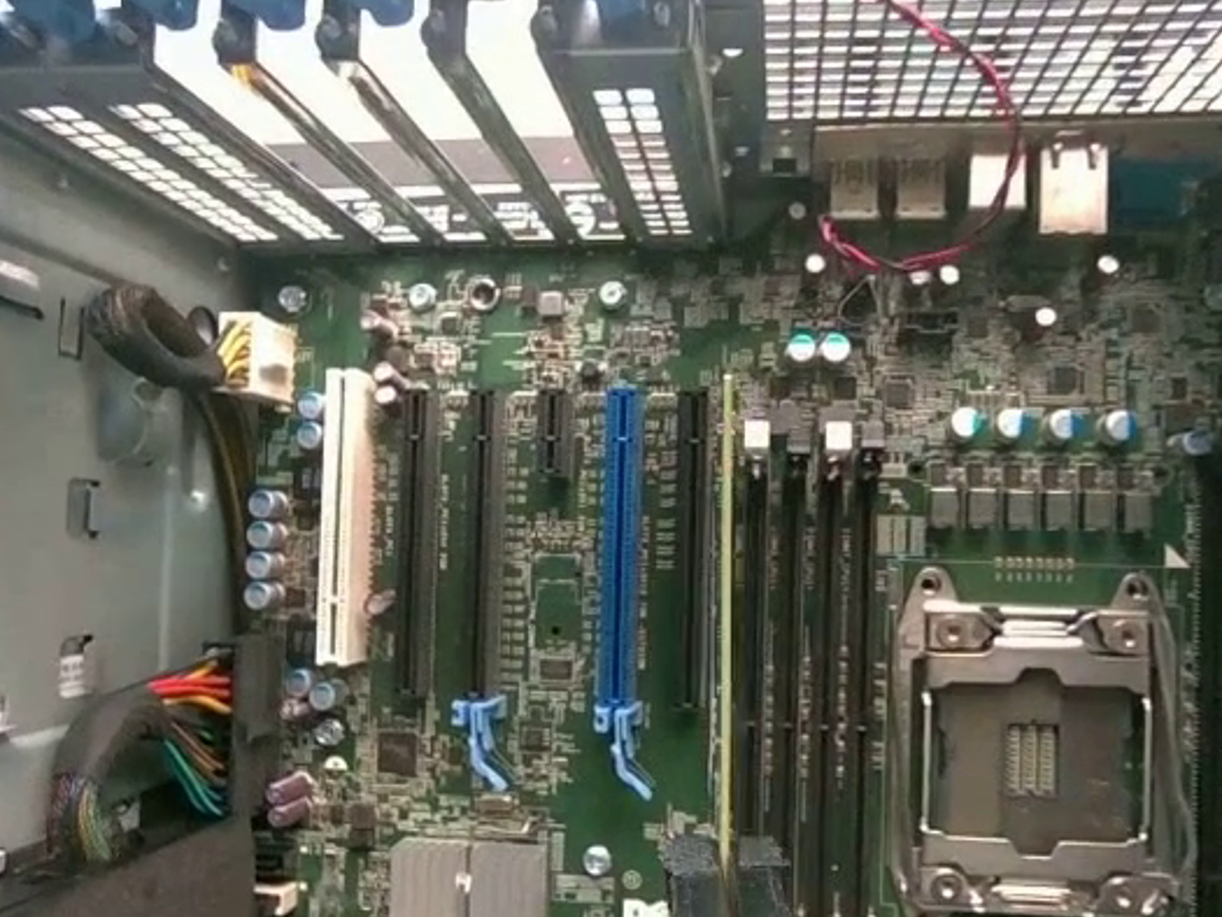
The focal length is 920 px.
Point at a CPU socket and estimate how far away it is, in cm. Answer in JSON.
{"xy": [1029, 785], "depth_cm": 25.3}
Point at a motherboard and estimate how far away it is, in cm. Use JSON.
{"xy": [950, 583], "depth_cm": 25.9}
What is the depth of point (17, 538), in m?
0.206
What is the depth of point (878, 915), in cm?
25.7
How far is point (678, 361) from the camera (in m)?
0.271
